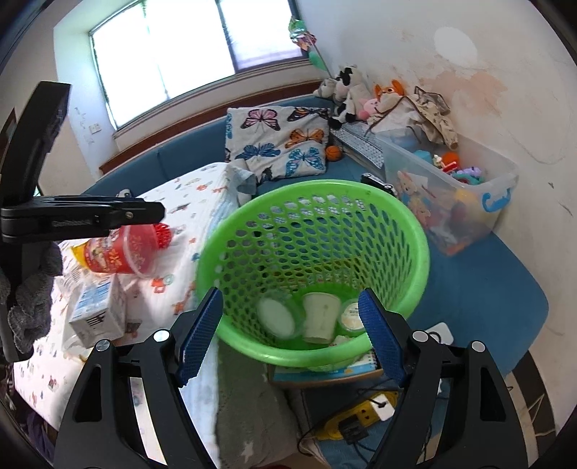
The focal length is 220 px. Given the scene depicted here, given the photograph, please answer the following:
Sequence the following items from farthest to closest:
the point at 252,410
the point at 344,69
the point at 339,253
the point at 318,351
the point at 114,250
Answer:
1. the point at 344,69
2. the point at 339,253
3. the point at 114,250
4. the point at 252,410
5. the point at 318,351

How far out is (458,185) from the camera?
14.30 inches

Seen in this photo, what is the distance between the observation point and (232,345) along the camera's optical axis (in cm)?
17.1

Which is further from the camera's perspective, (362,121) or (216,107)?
(216,107)

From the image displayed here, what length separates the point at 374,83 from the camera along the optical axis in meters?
0.93

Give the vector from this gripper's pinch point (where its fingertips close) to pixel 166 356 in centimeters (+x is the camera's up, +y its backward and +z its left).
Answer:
(-0.9, 6.5, 4.7)

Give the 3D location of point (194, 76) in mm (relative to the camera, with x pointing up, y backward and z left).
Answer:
(1422, -1516, 868)

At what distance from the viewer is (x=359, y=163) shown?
1059 mm

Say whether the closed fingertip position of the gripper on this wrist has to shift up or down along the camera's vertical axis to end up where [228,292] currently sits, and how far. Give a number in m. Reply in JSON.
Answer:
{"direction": "down", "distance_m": 0.042}

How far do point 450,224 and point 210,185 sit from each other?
59.9cm

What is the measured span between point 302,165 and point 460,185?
79.2cm

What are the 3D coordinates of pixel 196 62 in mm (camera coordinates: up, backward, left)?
(1535, -1441, 847)

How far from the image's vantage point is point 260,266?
36.5 centimetres

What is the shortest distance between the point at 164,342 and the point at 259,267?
298 mm

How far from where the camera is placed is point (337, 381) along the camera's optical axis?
1.055 ft

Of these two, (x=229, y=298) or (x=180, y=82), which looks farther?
(x=180, y=82)

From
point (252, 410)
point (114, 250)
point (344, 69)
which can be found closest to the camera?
point (252, 410)

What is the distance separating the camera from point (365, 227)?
0.33 m

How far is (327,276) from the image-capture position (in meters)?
0.44

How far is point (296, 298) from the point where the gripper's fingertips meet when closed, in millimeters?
325

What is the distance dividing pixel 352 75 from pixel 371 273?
1072mm

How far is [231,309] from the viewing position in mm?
257

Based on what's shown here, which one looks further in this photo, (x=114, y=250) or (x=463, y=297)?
(x=463, y=297)

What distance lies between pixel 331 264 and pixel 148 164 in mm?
1359

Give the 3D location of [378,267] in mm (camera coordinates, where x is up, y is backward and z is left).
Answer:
(-56, -334, -140)

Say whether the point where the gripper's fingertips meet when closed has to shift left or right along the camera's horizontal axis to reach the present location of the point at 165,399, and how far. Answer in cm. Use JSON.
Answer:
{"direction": "left", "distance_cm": 3.7}

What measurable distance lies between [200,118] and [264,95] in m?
0.49
